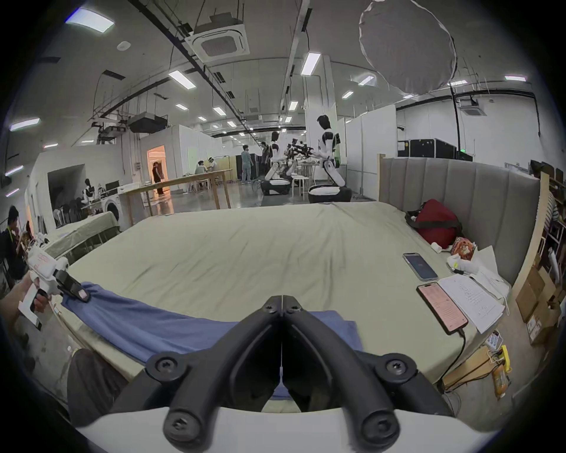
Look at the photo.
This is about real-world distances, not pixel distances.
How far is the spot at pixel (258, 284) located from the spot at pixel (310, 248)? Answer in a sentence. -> The real-world distance between the spot at pixel (258, 284) and the spot at pixel (310, 248) is approximately 23.7 centimeters.
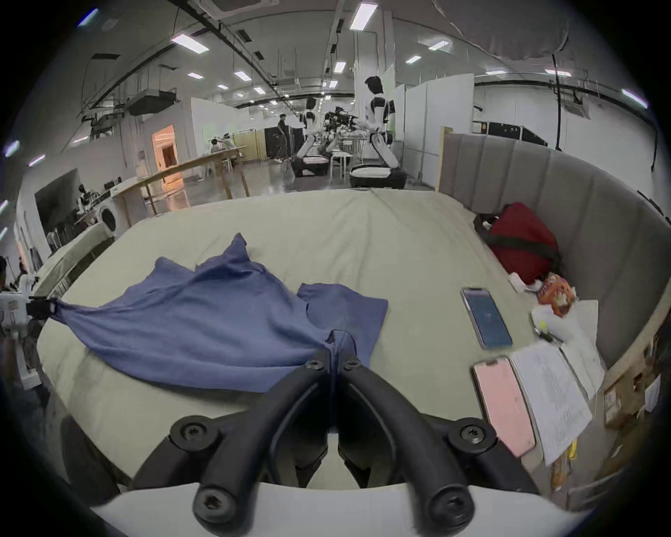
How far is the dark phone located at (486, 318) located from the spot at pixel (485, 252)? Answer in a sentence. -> The real-world distance between the dark phone located at (486, 318) and the spot at pixel (485, 252) is approximately 26.8 centimeters.
